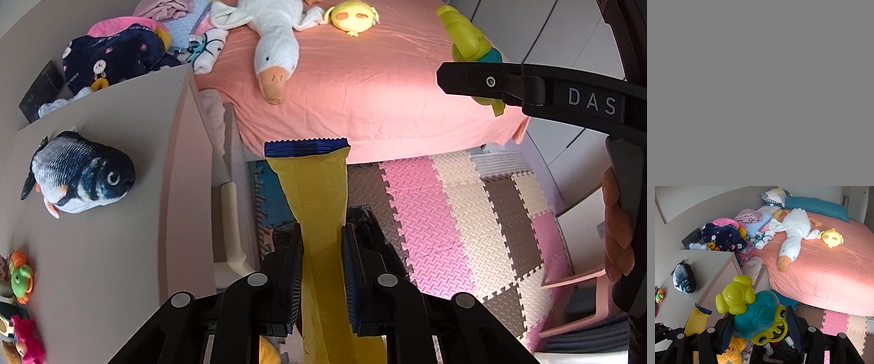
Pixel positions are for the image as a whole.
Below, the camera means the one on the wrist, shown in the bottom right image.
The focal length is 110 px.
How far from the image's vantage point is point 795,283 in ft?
2.589

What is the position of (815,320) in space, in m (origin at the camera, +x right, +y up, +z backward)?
(0.469, -0.407, -0.845)

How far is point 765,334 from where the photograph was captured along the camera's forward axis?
0.093 metres

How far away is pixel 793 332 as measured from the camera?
8.2cm

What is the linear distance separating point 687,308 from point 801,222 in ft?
3.174

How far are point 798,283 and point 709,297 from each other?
24.88 inches

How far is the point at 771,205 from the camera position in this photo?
147.9 centimetres

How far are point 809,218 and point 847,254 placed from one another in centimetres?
65.4

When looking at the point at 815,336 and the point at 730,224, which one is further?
the point at 730,224

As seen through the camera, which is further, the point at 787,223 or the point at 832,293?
the point at 787,223

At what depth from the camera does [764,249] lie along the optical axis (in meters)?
0.818

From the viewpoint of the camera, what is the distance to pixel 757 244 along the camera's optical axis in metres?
0.796

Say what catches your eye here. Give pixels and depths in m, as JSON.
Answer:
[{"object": "foam floor mat", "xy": [849, 325], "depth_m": 0.724}, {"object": "teal-and-green frog toy", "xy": [756, 318], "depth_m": 0.084}, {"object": "black-lined trash bin", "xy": [775, 360], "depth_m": 0.643}]

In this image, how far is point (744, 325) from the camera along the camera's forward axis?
84mm

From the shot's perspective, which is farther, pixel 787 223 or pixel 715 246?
pixel 787 223

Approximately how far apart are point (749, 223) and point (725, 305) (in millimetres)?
861

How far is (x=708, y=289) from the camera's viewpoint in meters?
0.306

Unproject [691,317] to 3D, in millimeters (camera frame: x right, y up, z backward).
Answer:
(-126, -71, -145)
